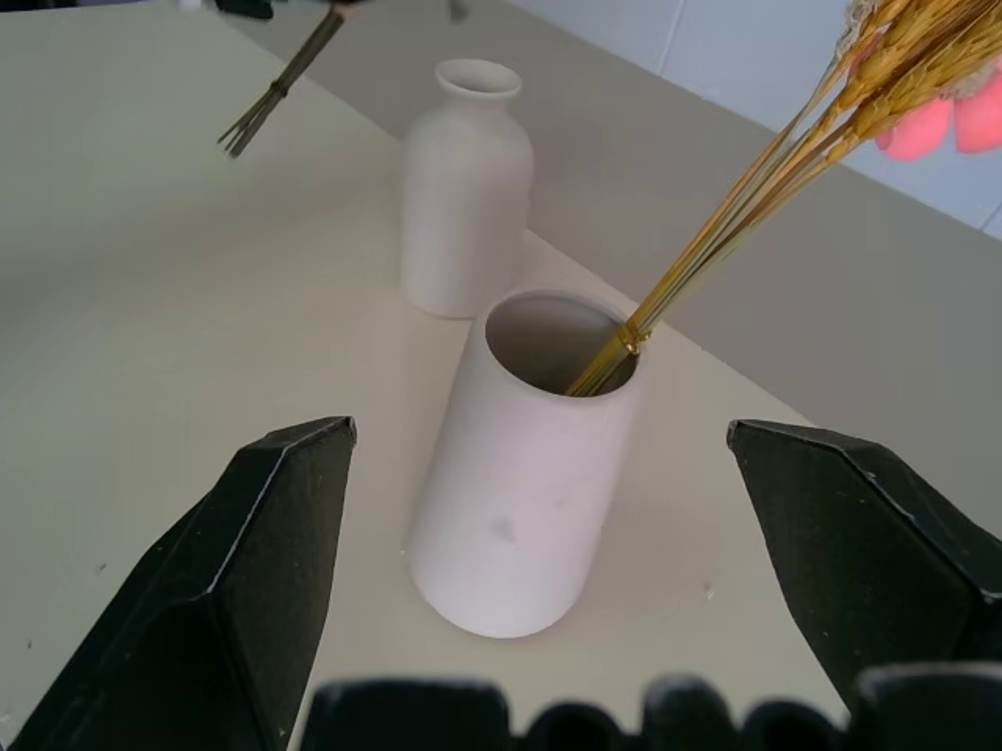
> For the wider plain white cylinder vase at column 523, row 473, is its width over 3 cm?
yes
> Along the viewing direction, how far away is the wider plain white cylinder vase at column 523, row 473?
19 cm
